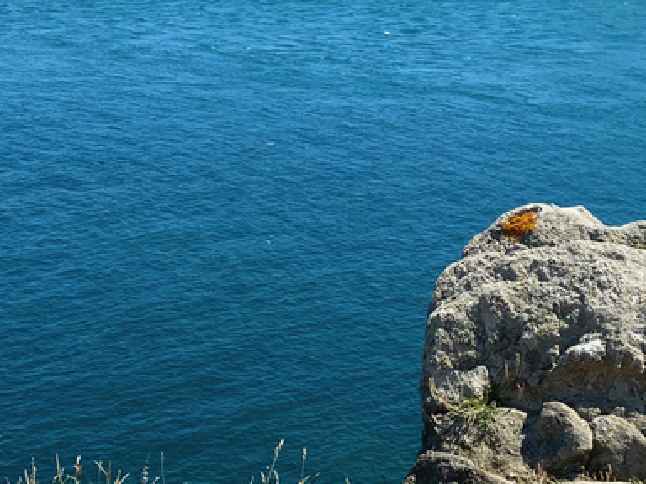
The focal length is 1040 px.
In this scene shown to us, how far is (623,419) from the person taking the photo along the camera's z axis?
19.0 m

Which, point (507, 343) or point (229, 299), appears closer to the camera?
point (507, 343)

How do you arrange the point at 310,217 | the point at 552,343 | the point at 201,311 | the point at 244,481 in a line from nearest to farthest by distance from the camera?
the point at 552,343 → the point at 244,481 → the point at 201,311 → the point at 310,217

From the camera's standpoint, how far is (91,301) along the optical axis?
58.3 meters

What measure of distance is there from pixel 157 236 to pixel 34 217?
8988 millimetres

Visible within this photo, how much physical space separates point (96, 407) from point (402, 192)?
32935mm

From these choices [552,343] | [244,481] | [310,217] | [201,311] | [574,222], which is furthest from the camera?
[310,217]

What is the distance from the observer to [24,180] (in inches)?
3027

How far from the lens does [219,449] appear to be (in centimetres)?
4565

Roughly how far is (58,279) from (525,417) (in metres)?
45.4

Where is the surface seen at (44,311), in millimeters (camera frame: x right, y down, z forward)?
(-15119, 3795, 57269)

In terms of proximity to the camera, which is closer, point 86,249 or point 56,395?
point 56,395

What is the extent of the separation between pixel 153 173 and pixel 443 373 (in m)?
60.2

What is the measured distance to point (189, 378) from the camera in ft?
168

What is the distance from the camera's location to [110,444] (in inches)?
1806

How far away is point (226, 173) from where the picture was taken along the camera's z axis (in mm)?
79014

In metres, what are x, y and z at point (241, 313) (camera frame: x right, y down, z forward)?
(-4.47, 3.93, 57.44)

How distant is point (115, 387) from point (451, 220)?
28.0 metres

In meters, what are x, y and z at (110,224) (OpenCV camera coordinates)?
(-13.95, -1.16, 68.89)

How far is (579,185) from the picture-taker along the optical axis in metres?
75.8

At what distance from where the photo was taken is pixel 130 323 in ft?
184

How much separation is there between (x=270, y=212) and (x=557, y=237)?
48169mm

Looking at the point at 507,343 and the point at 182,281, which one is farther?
the point at 182,281
